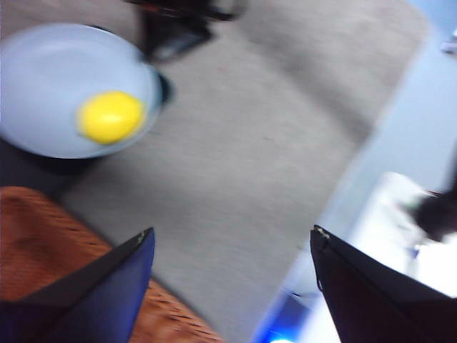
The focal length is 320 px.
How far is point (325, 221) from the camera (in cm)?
45.6
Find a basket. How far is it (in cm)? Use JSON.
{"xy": [36, 235], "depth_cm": 35.1}
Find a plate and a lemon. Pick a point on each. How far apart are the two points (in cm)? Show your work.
Plate: pixel (43, 78), depth ~ 44.4 cm
Lemon: pixel (108, 118), depth ~ 38.6 cm
Offset in the image plane ~ 12.9 cm
Depth offset = 44.4 - 38.6 = 5.8 cm
Straight-line distance = sqrt(offset in the image plane**2 + depth offset**2) = sqrt(12.9**2 + 5.8**2) = 14.1 cm
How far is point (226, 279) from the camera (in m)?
0.395
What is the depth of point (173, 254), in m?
0.393
